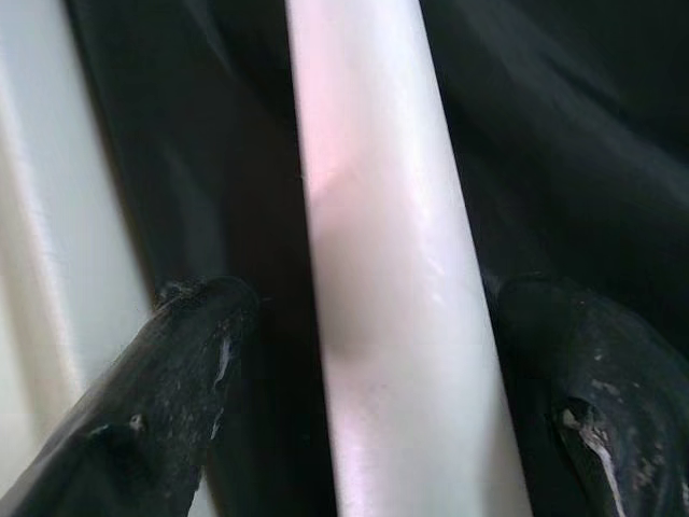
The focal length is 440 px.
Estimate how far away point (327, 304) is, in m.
0.082
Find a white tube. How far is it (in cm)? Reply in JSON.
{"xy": [424, 446], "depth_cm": 6.9}
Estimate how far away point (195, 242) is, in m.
0.110
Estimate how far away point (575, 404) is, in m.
0.063
